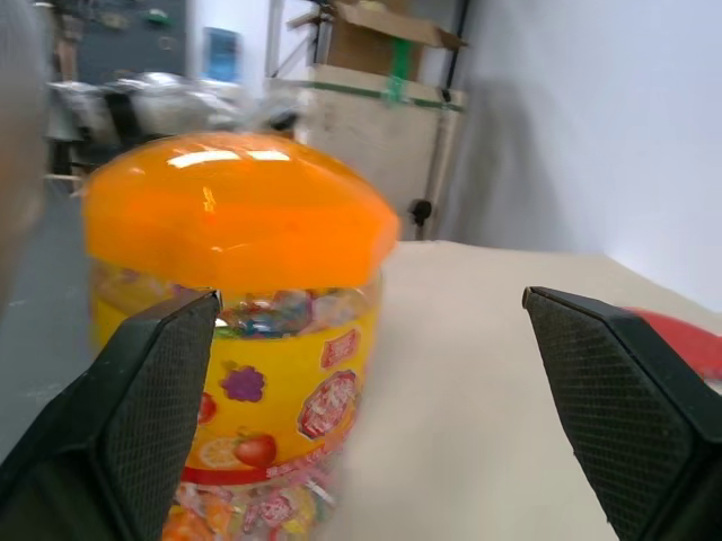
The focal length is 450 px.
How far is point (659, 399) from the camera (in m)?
0.061
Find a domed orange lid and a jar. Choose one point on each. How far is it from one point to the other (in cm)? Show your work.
Domed orange lid: pixel (223, 211), depth: about 15.7 cm
Jar: pixel (256, 219), depth: about 15.8 cm
Gap across the image: about 1.2 cm
Depth gap = 15.8 - 15.7 = 0.1 cm
Straight-line distance = sqrt(gap across the image^2 + depth gap^2) = sqrt(1.2^2 + 0.1^2) = 1.2 cm
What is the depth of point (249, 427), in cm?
18.0
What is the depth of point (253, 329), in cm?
16.3
